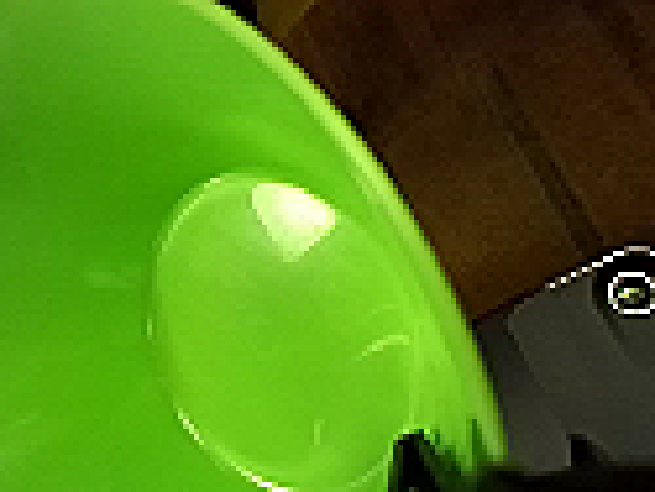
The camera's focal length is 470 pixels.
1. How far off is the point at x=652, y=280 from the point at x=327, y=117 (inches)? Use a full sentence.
The point at x=652, y=280 lies at a distance from the point at x=327, y=117 of about 21.0 in.
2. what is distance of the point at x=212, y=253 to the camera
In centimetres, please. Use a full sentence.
Relative to the camera, the point at x=212, y=253 sits at a depth of 18.3 cm.
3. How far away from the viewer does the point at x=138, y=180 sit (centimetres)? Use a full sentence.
In camera coordinates, the point at x=138, y=180 has a depth of 17.8 cm.
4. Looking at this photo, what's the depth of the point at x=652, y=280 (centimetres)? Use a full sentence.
From where the picture was taken, the point at x=652, y=280 is about 49.3 cm away.
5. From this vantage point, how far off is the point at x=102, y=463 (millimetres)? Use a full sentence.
The camera sees the point at x=102, y=463 at a depth of 178 mm.
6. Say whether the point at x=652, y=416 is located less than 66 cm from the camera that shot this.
Yes.
